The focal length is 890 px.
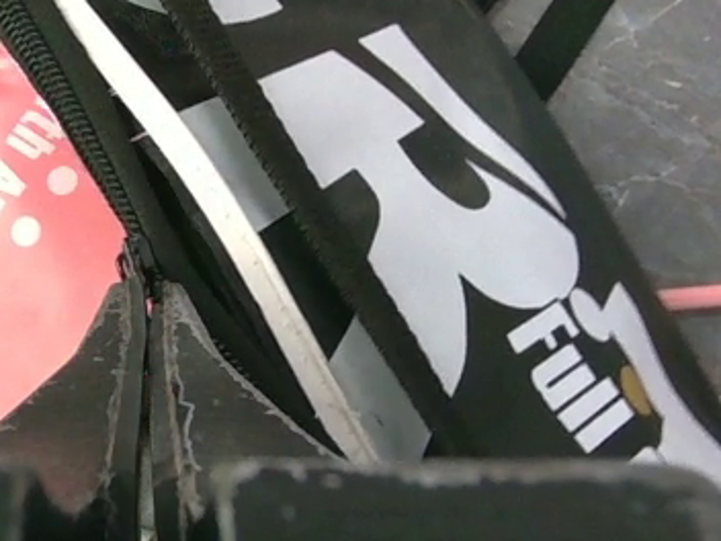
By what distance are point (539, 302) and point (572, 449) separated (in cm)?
3.1

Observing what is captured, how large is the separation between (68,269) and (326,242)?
0.589 ft

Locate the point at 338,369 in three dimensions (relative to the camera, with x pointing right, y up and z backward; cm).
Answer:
(-0.5, -1.8, -16.9)

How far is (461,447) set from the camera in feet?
0.57

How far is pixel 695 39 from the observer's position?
1.096 ft

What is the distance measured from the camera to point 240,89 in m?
0.17

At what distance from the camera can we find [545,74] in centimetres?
33.8

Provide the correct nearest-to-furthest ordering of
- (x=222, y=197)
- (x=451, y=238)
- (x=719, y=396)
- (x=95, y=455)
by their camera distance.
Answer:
(x=95, y=455) < (x=222, y=197) < (x=451, y=238) < (x=719, y=396)

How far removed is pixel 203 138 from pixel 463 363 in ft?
0.22

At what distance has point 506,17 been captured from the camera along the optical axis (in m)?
0.34

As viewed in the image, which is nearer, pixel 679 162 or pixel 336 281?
pixel 336 281

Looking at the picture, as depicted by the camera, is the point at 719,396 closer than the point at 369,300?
No

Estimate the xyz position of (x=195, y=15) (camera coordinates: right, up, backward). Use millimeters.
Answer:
(-32, 50, -169)

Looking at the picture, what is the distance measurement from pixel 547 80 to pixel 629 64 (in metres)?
0.03

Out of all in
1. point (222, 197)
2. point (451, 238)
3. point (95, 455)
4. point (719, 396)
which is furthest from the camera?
point (719, 396)

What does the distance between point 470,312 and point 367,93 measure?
5.1cm

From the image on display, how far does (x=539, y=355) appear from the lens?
199 millimetres

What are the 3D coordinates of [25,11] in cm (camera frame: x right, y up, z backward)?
(-6.4, 5.0, -15.9)

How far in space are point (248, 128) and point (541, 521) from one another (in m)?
0.14

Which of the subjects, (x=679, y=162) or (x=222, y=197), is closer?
(x=222, y=197)

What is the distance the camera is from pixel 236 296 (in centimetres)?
16.3

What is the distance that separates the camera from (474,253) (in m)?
0.20

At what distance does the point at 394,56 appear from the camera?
20.7cm
